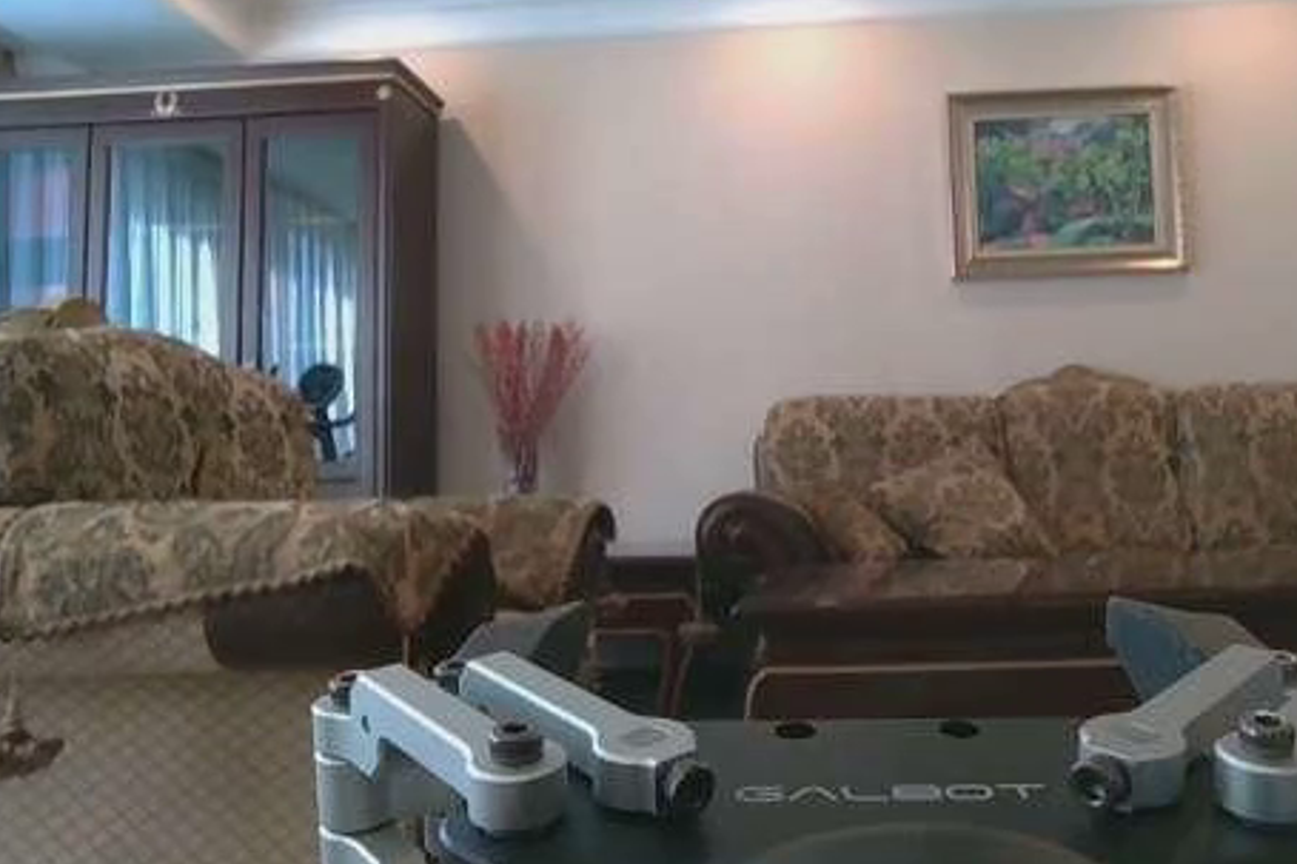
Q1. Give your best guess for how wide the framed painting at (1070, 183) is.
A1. ~0.78 metres

